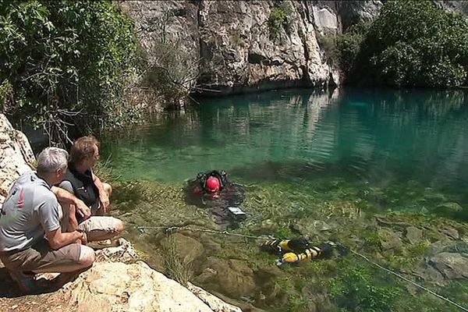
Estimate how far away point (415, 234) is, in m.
7.98
